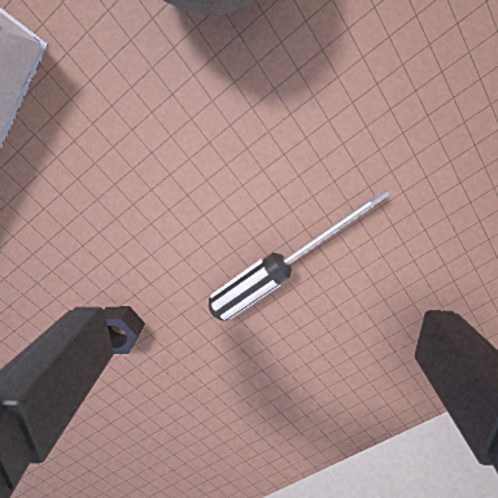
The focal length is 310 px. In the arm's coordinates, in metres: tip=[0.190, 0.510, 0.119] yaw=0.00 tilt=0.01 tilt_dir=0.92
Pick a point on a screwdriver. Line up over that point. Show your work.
Screwdriver: at (272, 270)
Spot straight below the gripper: (265, 246)
Offset right in the picture ≈ 0.004 m
Offset up in the picture ≈ -0.007 m
Picture right, in the arm's axes = (cos(yaw), sin(yaw)) = (cos(0.00), sin(0.00)) = (1.000, 0.000)
Picture up, in the arm's axes = (-sin(yaw), cos(yaw)) = (0.000, 1.000)
Move = offset right × picture right + offset up × picture up = 0.004 × (1.000, 0.000) + (-0.007) × (0.000, 1.000) = (0.004, -0.007) m
Goal = tip + move = (0.190, 0.510) + (0.004, -0.007) = (0.194, 0.503) m
Distance to move = √(0.004² + (-0.007)²) = 0.008 m
Lined up before the move (within 0.02 m)? 0.008 < 0.02, so yes
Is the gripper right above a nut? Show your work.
Nut: at (126, 323)
Spot straight below the gripper: (265, 246)
Offset right in the picture ≈ -0.081 m
Offset up in the picture ≈ -0.045 m
Picture right, in the arm's axes = (cos(yaw), sin(yaw)) = (cos(0.00), sin(0.00)) = (1.000, 0.000)
Picture up, in the arm's axes = (-sin(yaw), cos(yaw)) = (0.000, 1.000)
Move = offset right × picture right + offset up × picture up = -0.081 × (1.000, 0.000) + (-0.045) × (0.000, 1.000) = (-0.081, -0.045) m
Goal = tip + move = (0.190, 0.510) + (-0.081, -0.045) = (0.109, 0.465) m
Distance to move = √((-0.081)² + (-0.045)²) = 0.093 m
Lined up (within 0.02 m)? 0.093 ≥ 0.02, so no
